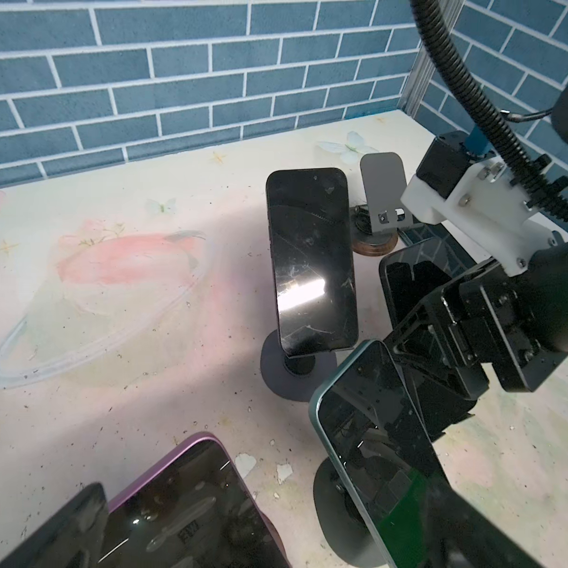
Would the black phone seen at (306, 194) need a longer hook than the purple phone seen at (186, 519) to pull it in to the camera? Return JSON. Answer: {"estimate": "yes"}
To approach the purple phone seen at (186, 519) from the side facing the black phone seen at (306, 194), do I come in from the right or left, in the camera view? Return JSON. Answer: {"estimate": "right"}
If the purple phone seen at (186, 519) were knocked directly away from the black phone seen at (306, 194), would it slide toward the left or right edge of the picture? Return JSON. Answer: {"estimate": "left"}
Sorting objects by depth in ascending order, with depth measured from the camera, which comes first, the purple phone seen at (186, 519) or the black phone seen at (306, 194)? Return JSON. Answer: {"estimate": "the purple phone"}
